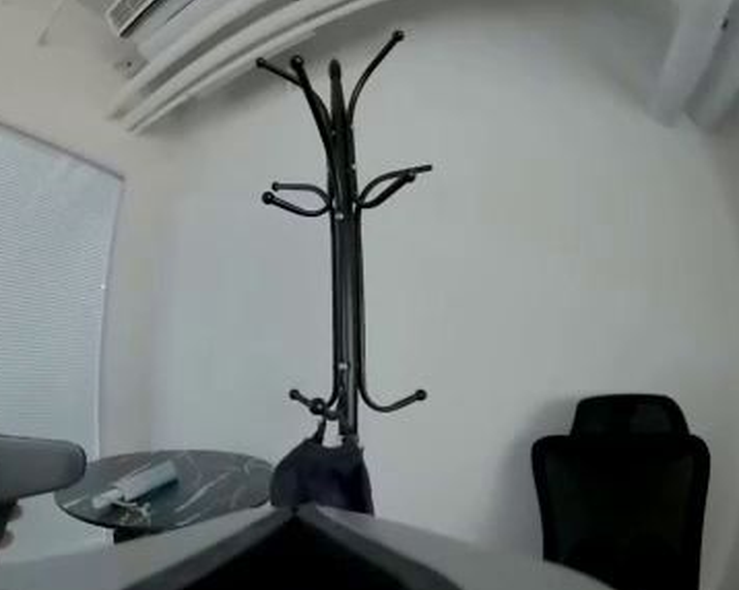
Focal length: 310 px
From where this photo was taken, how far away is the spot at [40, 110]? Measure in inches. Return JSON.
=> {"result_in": 43.7}
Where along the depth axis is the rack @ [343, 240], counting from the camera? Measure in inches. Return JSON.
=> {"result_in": 20.1}
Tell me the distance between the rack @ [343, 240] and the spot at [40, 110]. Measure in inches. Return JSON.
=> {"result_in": 86.3}
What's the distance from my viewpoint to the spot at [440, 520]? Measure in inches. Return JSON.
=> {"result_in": 35.3}
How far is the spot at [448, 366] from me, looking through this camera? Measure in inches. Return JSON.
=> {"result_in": 40.3}
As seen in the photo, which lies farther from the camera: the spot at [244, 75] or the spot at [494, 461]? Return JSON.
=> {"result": "spot at [244, 75]"}
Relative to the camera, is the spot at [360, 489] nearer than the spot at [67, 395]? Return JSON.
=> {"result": true}
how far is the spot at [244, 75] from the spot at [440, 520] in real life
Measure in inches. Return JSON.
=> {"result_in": 104.0}
